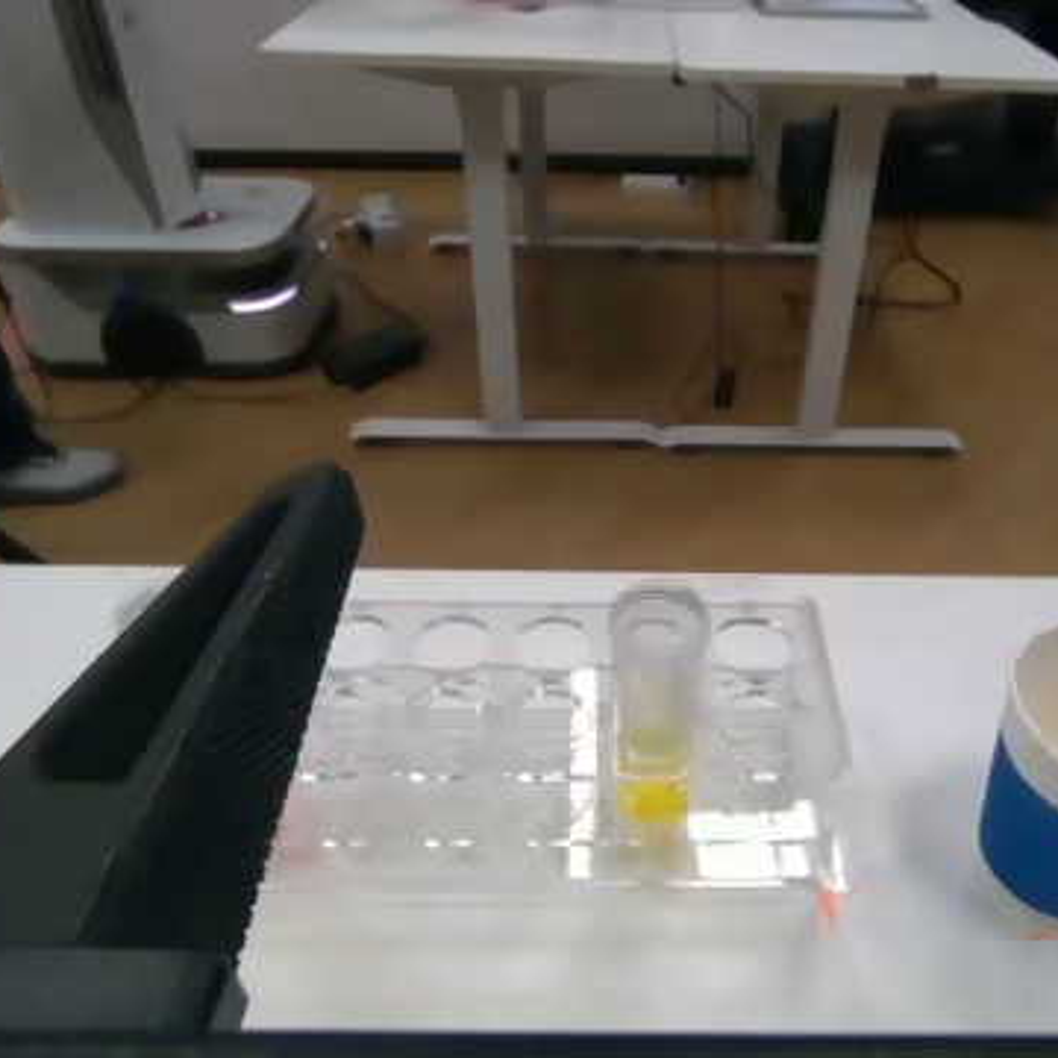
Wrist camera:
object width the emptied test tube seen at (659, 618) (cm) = 3
